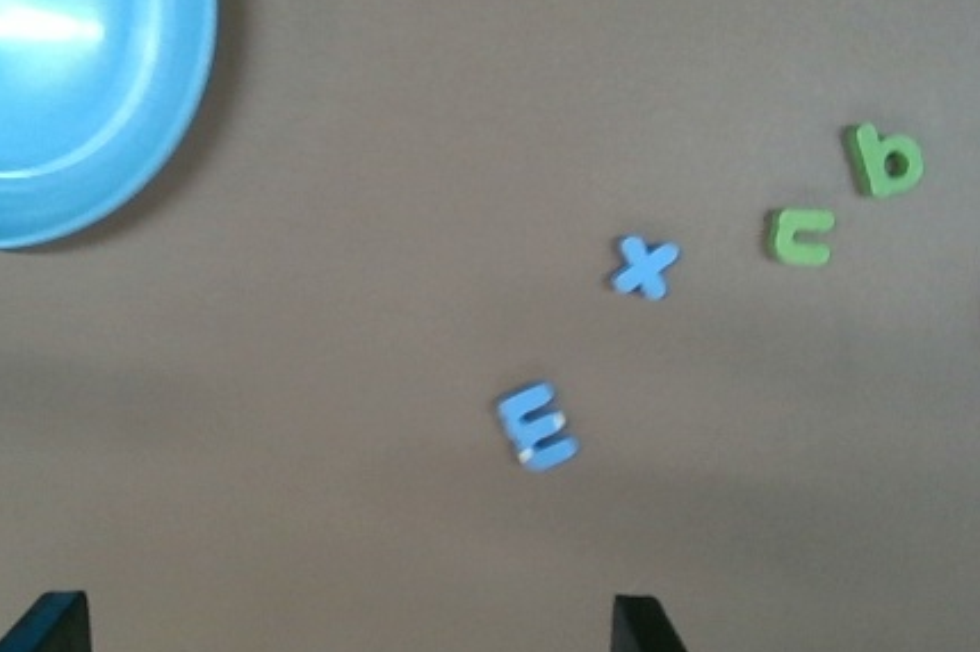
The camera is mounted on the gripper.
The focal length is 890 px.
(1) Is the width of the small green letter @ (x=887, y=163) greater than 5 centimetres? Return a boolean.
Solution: false
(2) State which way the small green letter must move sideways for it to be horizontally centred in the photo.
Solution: left
